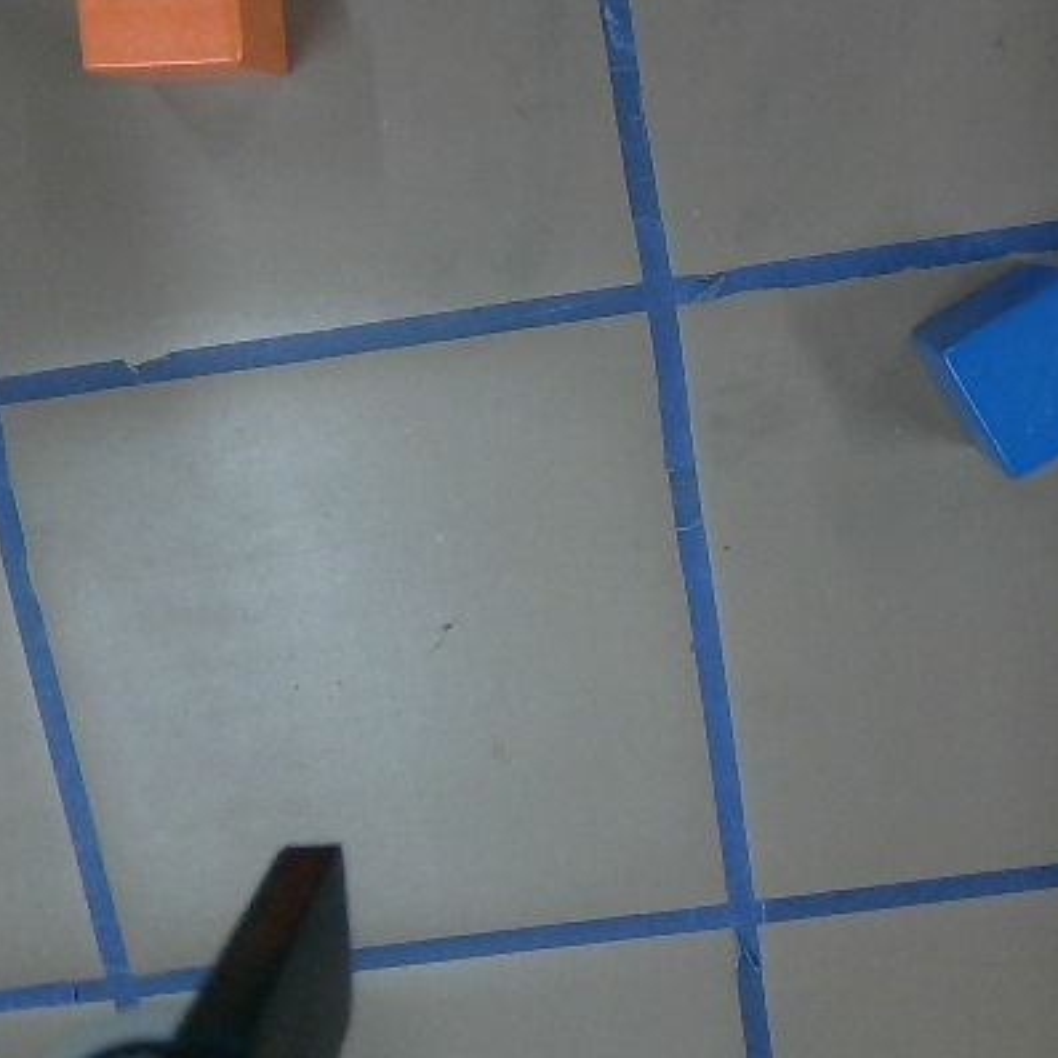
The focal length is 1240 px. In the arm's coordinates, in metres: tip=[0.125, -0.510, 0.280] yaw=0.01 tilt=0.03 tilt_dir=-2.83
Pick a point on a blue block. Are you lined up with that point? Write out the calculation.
Blue block: at (1030, 363)
Where the gripper would land: (680, 485)
Gap right in the image ≈ 0.107 m
Gap up in the image ≈ 0.045 m
Image right, in the arm's axes = (cos(yaw), sin(yaw)) = (cos(0.01), sin(0.01)) = (1.000, 0.010)
Image up, in the arm's axes = (-sin(yaw), cos(yaw)) = (-0.010, 1.000)
Move = gap right · image right + gap up · image up = 0.107 · (1.000, 0.010) + 0.045 · (-0.010, 1.000) = (0.107, 0.046) m
New position = tip + move = (0.125, -0.510) + (0.107, 0.046) = (0.232, -0.464) m
Length of the move = √(0.107² + 0.046²) = 0.116 m
Lined up (within 0.02 m)? 0.116 ≥ 0.02, so no
